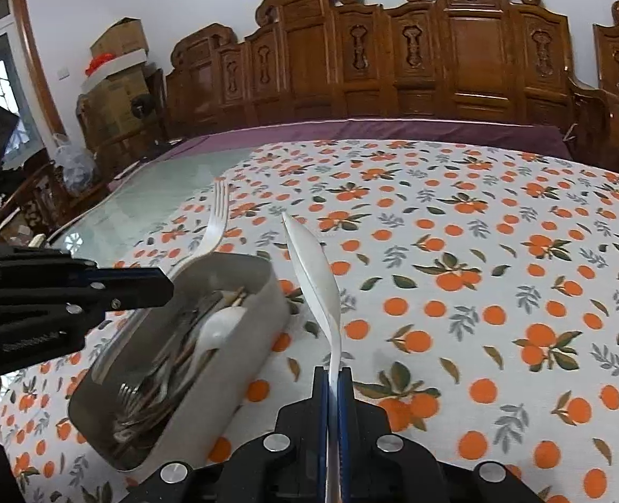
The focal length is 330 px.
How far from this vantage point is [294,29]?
1252 millimetres

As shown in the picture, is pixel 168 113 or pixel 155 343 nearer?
pixel 155 343

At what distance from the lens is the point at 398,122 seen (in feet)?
3.545

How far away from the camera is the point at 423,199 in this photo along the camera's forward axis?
414mm

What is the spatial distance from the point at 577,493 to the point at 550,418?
0.061 metres

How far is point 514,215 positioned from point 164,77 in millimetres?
2215

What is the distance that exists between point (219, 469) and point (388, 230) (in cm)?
33.6

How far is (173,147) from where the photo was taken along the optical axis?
1.751 m

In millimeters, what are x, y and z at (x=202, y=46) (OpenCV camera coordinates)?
(-616, -1186, 1536)

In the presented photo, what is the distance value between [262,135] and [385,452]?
1406 millimetres

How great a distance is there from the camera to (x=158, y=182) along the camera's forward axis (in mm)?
811

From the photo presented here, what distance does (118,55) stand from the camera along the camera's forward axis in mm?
1602

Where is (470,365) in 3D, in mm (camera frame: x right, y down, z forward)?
(119, 82, 211)

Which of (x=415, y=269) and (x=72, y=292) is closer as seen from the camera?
(x=72, y=292)

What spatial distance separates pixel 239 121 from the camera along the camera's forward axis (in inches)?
63.79

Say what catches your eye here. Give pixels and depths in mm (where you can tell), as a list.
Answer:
- tray [249, 280]: 318 mm
- white plastic spoon [315, 264]: 152 mm
- fork [214, 229]

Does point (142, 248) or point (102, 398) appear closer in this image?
point (102, 398)

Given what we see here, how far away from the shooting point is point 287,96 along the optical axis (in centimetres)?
141.6
